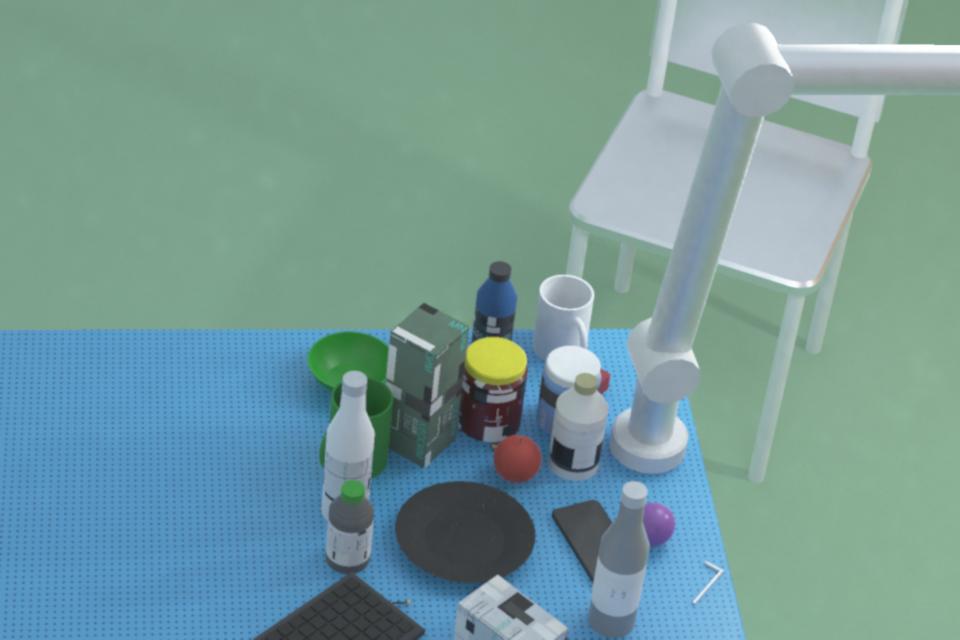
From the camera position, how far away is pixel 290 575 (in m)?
3.22

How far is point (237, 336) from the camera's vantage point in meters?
3.55

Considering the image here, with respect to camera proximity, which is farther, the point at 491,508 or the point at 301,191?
the point at 301,191

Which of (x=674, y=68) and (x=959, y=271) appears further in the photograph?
(x=674, y=68)

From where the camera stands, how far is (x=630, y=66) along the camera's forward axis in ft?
17.76

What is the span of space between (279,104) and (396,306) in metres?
0.66

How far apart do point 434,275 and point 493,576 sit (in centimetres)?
166.0

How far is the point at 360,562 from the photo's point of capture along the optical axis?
3225mm

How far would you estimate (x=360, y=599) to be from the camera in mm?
3179

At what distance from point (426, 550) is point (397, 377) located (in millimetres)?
230

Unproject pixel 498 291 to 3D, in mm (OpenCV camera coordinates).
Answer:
(25, -39, 3467)

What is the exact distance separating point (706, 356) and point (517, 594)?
5.443 ft

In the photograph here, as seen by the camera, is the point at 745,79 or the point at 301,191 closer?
the point at 745,79

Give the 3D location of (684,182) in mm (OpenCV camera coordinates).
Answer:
(349, -235, 4365)

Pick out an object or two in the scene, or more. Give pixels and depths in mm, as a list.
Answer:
- bowl (347, 357): 3527 mm
- ball (658, 523): 3281 mm

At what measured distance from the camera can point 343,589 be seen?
3189 millimetres

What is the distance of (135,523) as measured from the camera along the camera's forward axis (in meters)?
3.27

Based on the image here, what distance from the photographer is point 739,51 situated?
302.8 cm
